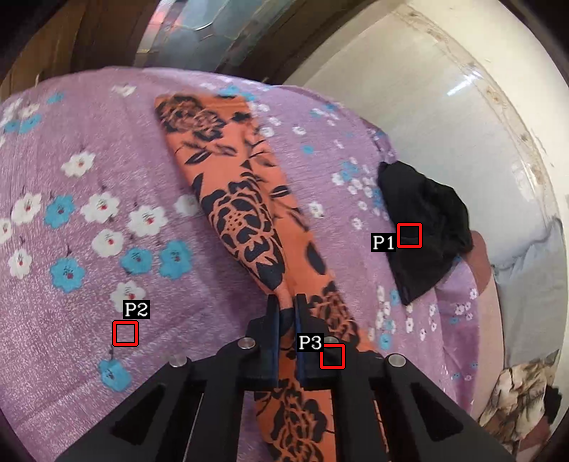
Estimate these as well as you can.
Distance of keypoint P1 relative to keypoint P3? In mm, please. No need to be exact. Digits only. 344
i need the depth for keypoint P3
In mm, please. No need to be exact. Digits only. 68
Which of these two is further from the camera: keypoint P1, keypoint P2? keypoint P1
